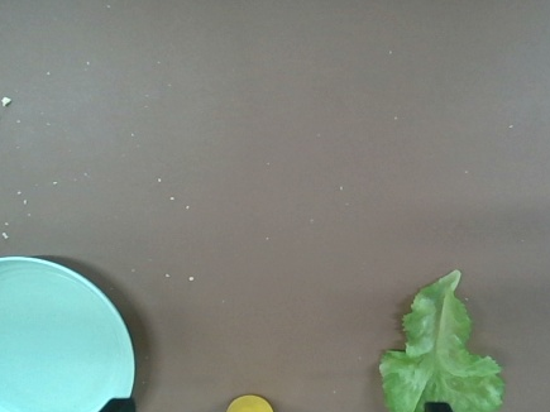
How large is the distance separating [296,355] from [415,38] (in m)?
0.31

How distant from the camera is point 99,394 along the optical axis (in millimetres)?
482

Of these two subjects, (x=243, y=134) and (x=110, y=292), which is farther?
(x=110, y=292)

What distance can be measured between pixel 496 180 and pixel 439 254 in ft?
0.28

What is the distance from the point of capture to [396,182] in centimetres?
43.8

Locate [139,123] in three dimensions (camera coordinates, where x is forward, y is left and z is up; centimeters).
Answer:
(45.4, 12.0, 7.3)

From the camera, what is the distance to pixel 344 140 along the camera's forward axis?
0.44m

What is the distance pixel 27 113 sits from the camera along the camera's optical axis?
0.46m

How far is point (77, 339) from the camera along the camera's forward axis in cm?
47.6

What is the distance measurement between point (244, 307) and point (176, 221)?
103mm

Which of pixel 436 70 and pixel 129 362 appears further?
pixel 129 362

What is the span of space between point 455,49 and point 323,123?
5.17 inches

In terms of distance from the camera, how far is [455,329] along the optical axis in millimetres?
429

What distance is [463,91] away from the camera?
1.388 ft

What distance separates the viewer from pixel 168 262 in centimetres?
46.7

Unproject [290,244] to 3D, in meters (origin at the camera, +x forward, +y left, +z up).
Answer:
(0.454, -0.015, -0.036)

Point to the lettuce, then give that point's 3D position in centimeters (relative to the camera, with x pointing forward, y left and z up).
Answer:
(443,365), at (44.0, -15.8, -15.0)
